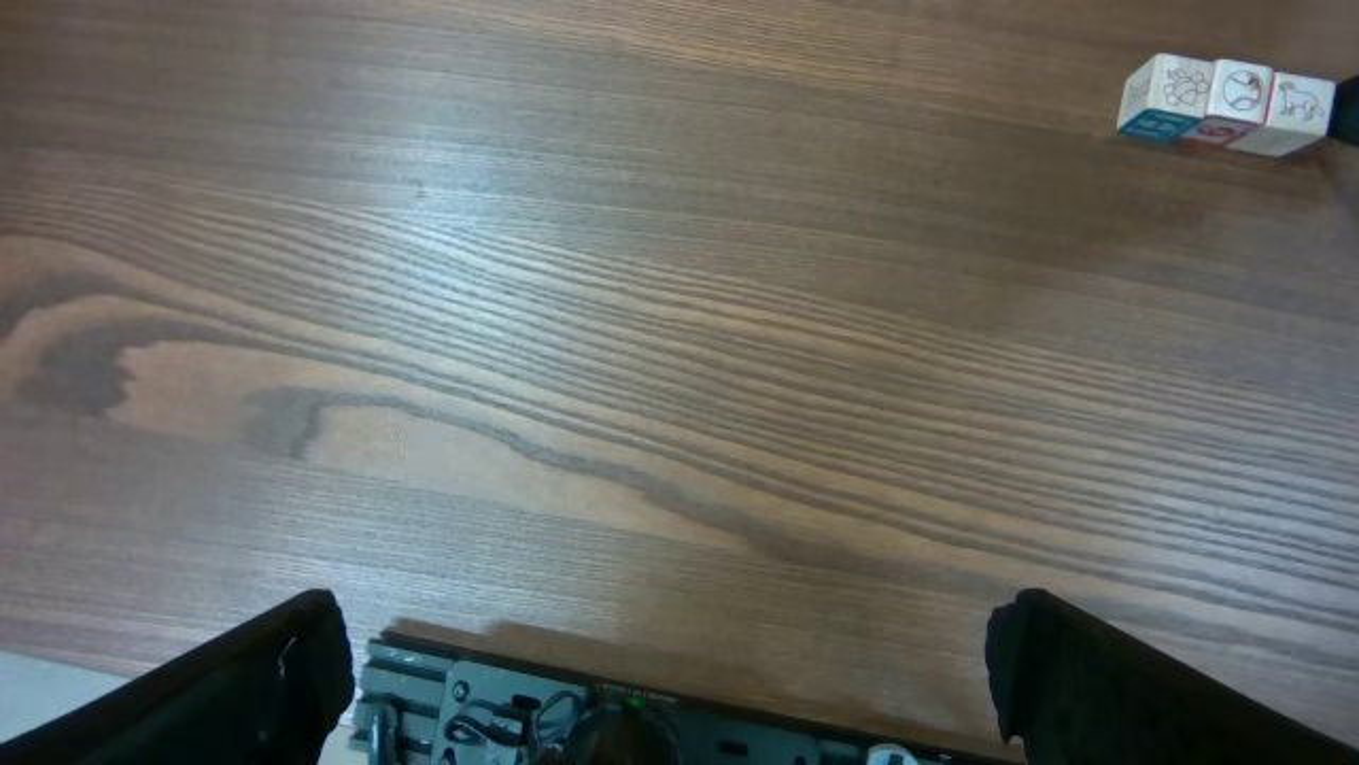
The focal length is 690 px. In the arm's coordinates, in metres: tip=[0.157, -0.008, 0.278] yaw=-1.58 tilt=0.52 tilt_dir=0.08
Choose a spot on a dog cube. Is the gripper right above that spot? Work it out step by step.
Dog cube: pixel (1304, 96)
Going straight down, the gripper lands at: (705, 477)
Offset right in the picture: about 0.308 m
Offset up in the picture: about 0.201 m
Picture right, in the arm's axes = (cos(yaw), sin(yaw)) = (cos(-1.58), sin(-1.58)) = (-0.009, -1.000)
Picture up, in the arm's axes = (-sin(yaw), cos(yaw)) = (1.000, -0.009)
Move = offset right * picture right + offset up * picture up = 0.308 * (-0.009, -1.000) + 0.201 * (1.000, -0.009) = (0.198, -0.310) m
New position = tip + move = (0.157, -0.008) + (0.198, -0.310) = (0.355, -0.318) m
Distance to move = sqrt(0.198^2 + (-0.310)^2) = 0.368 m
Lined up (within 0.02 m)? 0.368 >= 0.02, so no
